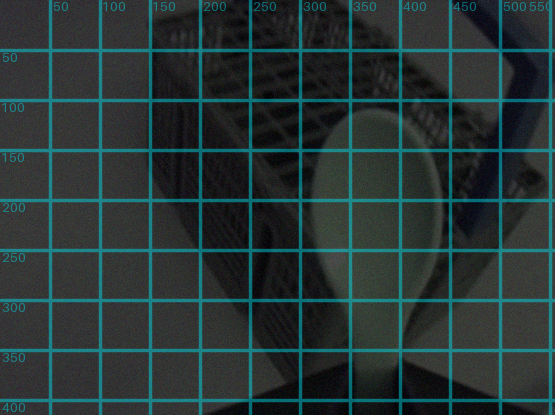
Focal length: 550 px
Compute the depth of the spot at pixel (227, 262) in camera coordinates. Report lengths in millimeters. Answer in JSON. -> {"result_mm": 319}
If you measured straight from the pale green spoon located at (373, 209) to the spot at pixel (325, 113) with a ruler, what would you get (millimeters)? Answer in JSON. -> {"result_mm": 177}
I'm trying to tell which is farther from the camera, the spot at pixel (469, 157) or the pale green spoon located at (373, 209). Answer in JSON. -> {"result": "spot at pixel (469, 157)"}
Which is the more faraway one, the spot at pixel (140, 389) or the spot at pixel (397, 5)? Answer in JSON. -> {"result": "spot at pixel (397, 5)"}
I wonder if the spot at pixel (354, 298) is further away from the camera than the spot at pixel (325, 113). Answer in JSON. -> {"result": false}
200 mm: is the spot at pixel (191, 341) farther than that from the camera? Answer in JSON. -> {"result": true}
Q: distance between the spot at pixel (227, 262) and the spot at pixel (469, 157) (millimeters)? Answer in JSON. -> {"result_mm": 150}
